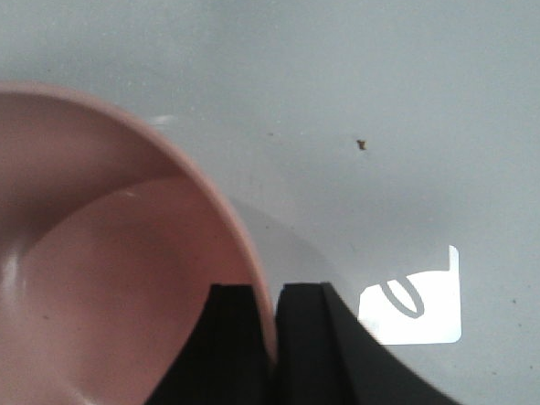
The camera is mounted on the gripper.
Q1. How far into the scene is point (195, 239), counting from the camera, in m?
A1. 0.169 m

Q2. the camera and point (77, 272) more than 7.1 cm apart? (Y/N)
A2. Y

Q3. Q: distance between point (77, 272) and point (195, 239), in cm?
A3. 4.6 cm

